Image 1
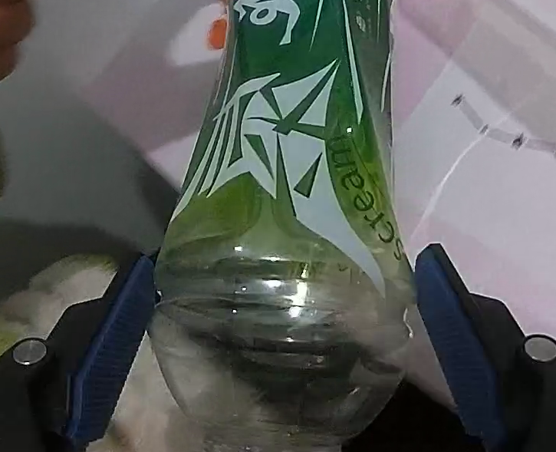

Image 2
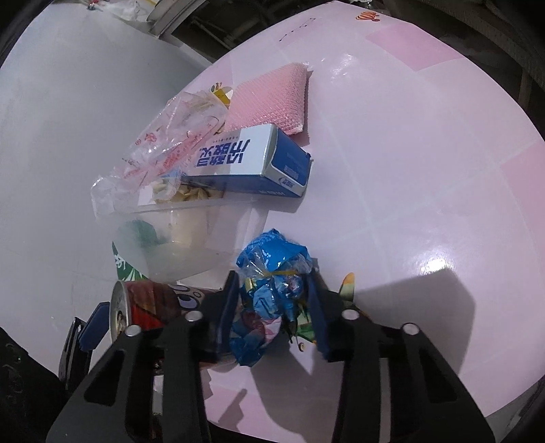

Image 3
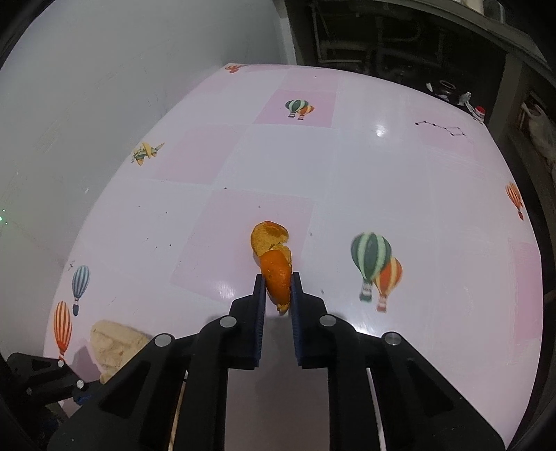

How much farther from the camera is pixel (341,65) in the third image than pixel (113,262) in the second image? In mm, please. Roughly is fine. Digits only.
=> 628
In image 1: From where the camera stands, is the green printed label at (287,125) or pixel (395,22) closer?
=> green printed label at (287,125)
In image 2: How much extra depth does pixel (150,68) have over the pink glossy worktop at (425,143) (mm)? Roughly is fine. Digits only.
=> 426
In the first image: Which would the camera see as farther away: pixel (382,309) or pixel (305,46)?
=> pixel (305,46)
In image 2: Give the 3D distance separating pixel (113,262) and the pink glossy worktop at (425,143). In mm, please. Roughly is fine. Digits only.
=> 483
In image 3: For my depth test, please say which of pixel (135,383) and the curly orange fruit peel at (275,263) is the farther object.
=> curly orange fruit peel at (275,263)
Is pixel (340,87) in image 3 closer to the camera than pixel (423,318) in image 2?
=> Nope
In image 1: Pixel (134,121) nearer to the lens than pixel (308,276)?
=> Nope
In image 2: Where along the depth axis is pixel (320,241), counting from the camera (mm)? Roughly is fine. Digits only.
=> 123
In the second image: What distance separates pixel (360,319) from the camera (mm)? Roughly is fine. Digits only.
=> 67
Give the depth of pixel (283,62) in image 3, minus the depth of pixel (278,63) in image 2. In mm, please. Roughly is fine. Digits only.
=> 553
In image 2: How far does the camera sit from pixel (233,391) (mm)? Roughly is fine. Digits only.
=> 128
